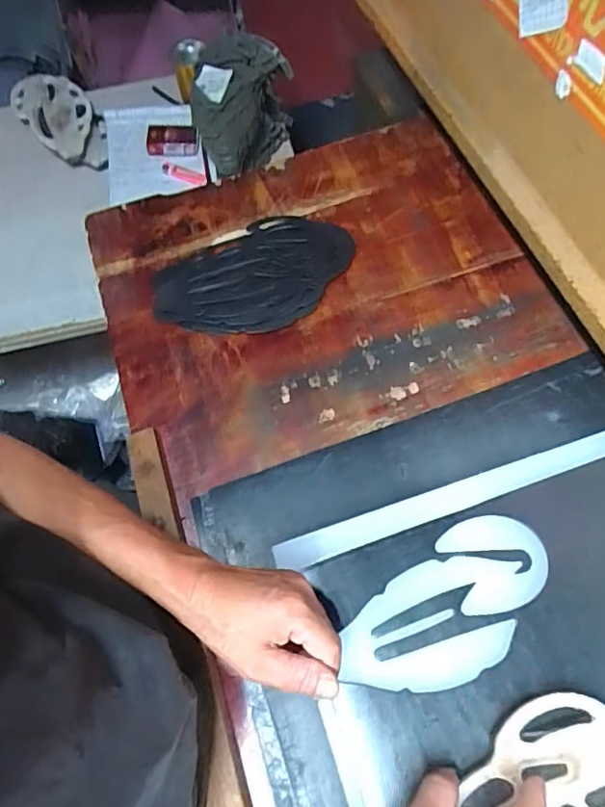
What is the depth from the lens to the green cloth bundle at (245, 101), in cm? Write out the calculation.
Edge pixels: (239, 31), (239, 176)
True span across the view ≈ 24.9 cm
Span in the image = 176 − 31 = 145 px
Focal length ≈ 540 px
Depth = focal length × true span ÷ span in the image = 540 × 24.9 ÷ 145 = 92.7 cm
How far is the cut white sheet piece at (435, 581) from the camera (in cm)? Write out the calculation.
Edge pixels: (342, 683), (522, 523)
True span across the view ≈ 21.9 cm
Span in the image = √((522 − 342)² + (683 − 523)²) = 241 px
Depth = focal length × true span ÷ span in the image = 540 × 21.9 ÷ 241 = 49.1 cm
